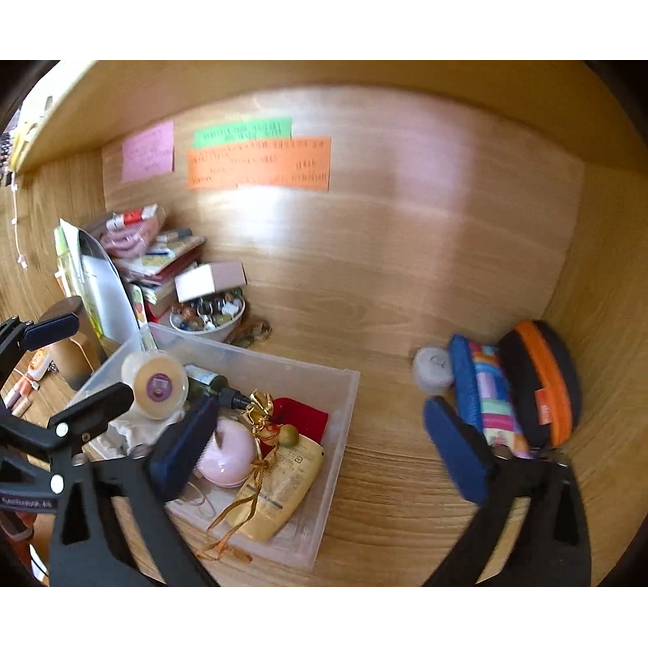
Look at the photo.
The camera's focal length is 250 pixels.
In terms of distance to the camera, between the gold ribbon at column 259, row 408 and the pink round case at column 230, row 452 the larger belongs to the gold ribbon.
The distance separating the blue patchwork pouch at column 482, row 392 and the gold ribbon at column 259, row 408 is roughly 22.1 centimetres.
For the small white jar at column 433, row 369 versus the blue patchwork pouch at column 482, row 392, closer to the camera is the blue patchwork pouch.
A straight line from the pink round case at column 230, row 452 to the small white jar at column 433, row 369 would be 25.1 centimetres long.
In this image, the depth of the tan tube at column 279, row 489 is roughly 16.5 centimetres.
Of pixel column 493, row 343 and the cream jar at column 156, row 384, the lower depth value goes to the cream jar at column 156, row 384.
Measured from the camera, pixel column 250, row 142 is 23.2 centimetres away.
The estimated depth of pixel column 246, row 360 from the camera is 23.6 centimetres.
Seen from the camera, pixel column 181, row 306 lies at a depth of 31.4 centimetres.
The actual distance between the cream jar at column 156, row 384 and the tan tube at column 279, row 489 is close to 14.6 centimetres.
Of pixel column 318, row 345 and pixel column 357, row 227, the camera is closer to pixel column 357, row 227.
